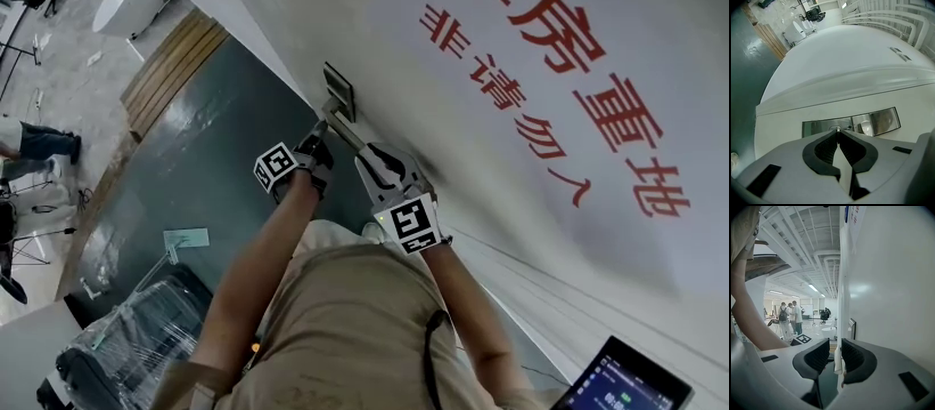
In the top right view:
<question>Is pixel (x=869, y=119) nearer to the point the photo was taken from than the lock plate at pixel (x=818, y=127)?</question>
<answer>Yes</answer>
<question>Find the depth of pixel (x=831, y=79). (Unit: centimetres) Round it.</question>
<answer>~22 centimetres</answer>
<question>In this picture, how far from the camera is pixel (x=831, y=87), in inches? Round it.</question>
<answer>~8 inches</answer>
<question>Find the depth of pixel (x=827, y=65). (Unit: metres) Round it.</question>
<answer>~0.26 metres</answer>
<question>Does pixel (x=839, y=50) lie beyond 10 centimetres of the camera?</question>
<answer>Yes</answer>
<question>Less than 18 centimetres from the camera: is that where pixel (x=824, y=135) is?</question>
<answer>Yes</answer>
